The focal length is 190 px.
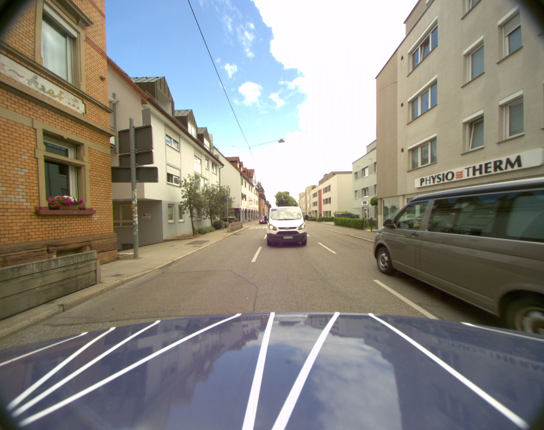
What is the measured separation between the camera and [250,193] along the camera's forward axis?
146ft

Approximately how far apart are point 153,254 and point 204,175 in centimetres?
1372

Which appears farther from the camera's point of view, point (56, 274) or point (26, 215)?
point (26, 215)

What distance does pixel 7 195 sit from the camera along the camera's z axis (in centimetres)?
417

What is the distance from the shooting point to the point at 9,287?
296cm

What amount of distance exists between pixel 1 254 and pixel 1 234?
0.44 m

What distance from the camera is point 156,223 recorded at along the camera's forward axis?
13.1 meters

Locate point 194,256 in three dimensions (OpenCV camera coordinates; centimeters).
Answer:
(-350, 174, 849)

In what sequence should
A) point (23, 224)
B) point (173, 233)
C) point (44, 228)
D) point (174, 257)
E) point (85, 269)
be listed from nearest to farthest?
point (85, 269)
point (23, 224)
point (44, 228)
point (174, 257)
point (173, 233)

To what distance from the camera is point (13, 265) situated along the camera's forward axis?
419cm

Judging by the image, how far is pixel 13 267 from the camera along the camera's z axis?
4.21 m

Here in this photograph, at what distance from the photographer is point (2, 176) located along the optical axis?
4108mm

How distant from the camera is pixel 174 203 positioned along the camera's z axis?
48.0ft

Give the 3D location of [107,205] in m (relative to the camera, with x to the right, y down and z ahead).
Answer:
(-5.74, -0.41, 6.63)

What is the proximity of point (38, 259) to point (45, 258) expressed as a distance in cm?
16

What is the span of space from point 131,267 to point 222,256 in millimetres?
3141

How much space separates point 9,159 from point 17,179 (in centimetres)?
43

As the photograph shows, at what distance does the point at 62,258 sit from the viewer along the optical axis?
5.31 meters

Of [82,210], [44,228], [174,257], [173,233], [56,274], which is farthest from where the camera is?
[173,233]

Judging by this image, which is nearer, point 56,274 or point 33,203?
point 56,274

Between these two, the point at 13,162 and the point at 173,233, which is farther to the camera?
the point at 173,233

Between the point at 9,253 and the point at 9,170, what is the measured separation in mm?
1830

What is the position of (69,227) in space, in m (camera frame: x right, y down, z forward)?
(-5.76, 0.31, 5.40)
